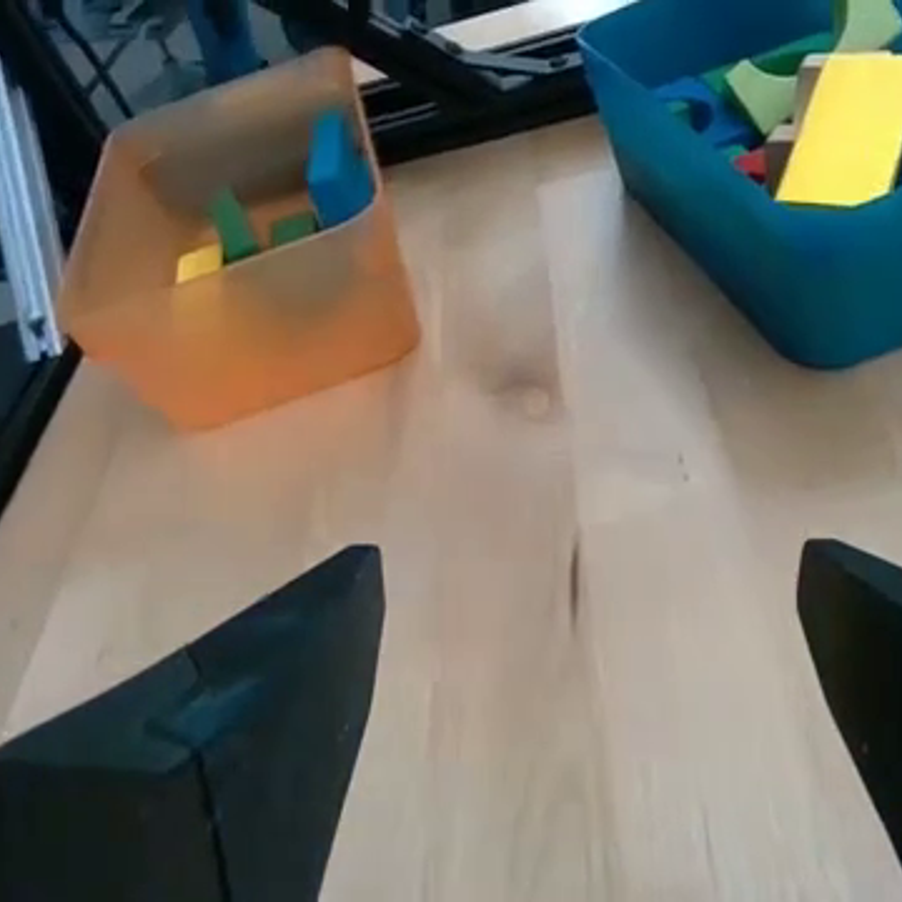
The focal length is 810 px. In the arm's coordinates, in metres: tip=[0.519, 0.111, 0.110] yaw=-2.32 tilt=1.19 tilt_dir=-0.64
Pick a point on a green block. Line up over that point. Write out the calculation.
Green block: pixel (226, 214)
Where the gripper would land: (683, 880)
Gap right in the image ≈ -0.162 m
Gap up in the image ≈ 0.287 m
Image right, in the arm's axes = (cos(yaw), sin(yaw)) = (cos(-2.32), sin(-2.32)) = (-0.681, -0.732)
Image up, in the arm's axes = (-sin(yaw), cos(yaw)) = (0.732, -0.681)
Move = gap right · image right + gap up · image up = -0.162 · (-0.681, -0.732) + 0.287 · (0.732, -0.681) = (0.320, -0.077) m
Target = tip + move = (0.519, 0.111) + (0.320, -0.077) = (0.839, 0.034) m
Length of the move = √(0.320² + (-0.077)²) = 0.329 m
Lined up already (within 0.02 m)? 0.329 ≥ 0.02, so no
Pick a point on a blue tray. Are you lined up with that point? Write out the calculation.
Blue tray: pixel (850, 279)
Where the gripper would land: (683, 880)
Gap right in the image ≈ 0.076 m
Gap up in the image ≈ 0.132 m
Image right, in the arm's axes = (cos(yaw), sin(yaw)) = (cos(-2.32), sin(-2.32)) = (-0.681, -0.732)
Image up, in the arm's axes = (-sin(yaw), cos(yaw)) = (0.732, -0.681)
Move = gap right · image right + gap up · image up = 0.076 · (-0.681, -0.732) + 0.132 · (0.732, -0.681) = (0.045, -0.146) m
Target = tip + move = (0.519, 0.111) + (0.045, -0.146) = (0.564, -0.035) m
Length of the move = √(0.045² + (-0.146)²) = 0.153 m
Lined up (within 0.02 m)? 0.153 ≥ 0.02, so no
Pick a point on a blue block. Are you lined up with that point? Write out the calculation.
Blue block: pixel (339, 171)
Where the gripper would land: (683, 880)
Gap right in the image ≈ -0.096 m
Gap up in the image ≈ 0.270 m
Image right, in the arm's axes = (cos(yaw), sin(yaw)) = (cos(-2.32), sin(-2.32)) = (-0.681, -0.732)
Image up, in the arm's axes = (-sin(yaw), cos(yaw)) = (0.732, -0.681)
Move = gap right · image right + gap up · image up = -0.096 · (-0.681, -0.732) + 0.270 · (0.732, -0.681) = (0.263, -0.114) m
Target = tip + move = (0.519, 0.111) + (0.263, -0.114) = (0.782, -0.003) m
Length of the move = √(0.263² + (-0.114)²) = 0.287 m
Lined up (within 0.02 m)? 0.287 ≥ 0.02, so no
